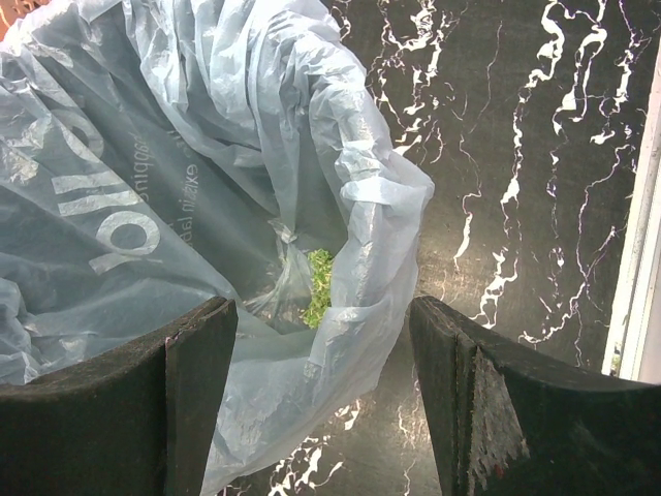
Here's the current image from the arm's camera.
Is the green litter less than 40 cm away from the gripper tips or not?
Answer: Yes.
